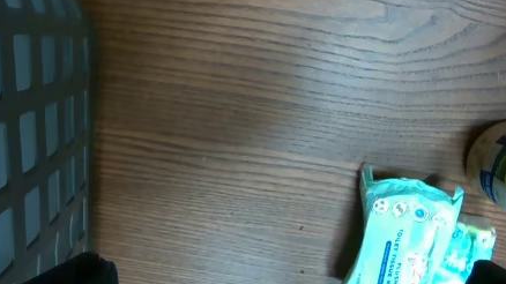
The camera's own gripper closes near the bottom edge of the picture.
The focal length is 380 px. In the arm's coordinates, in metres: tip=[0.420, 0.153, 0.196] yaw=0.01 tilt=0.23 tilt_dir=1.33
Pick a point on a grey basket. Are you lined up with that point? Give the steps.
Grey basket: pixel (4, 37)
Where the gripper would land: (270, 125)
Offset right in the picture: about -0.102 m
Offset up in the picture: about 0.060 m
Picture right, in the arm's axes = (cos(yaw), sin(yaw)) = (cos(0.01), sin(0.01)) = (1.000, 0.010)
Picture up, in the arm's axes = (-sin(yaw), cos(yaw)) = (-0.010, 1.000)
Move = offset right * picture right + offset up * picture up = -0.102 * (1.000, 0.010) + 0.060 * (-0.010, 1.000) = (-0.103, 0.059) m
New position = tip + move = (0.420, 0.153) + (-0.103, 0.059) = (0.317, 0.212) m
Distance to move = sqrt((-0.103)^2 + 0.059^2) = 0.119 m
Lined up (within 0.02 m)? 0.119 >= 0.02, so no
